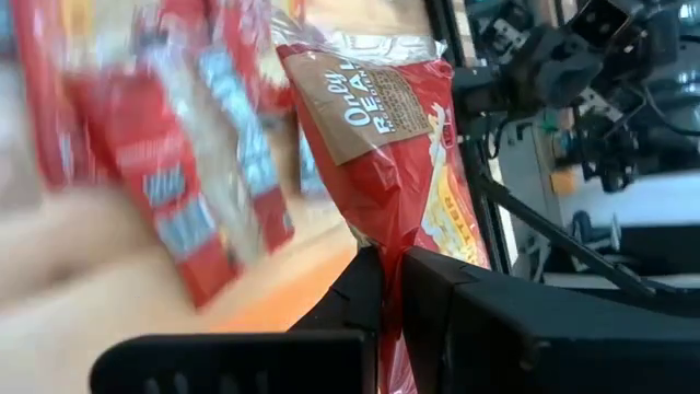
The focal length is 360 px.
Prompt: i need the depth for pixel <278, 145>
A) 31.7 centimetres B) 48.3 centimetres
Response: A

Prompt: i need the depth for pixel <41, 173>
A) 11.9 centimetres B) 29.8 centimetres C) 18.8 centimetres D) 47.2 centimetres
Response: C

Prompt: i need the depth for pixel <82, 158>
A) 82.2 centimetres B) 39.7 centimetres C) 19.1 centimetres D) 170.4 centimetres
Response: C

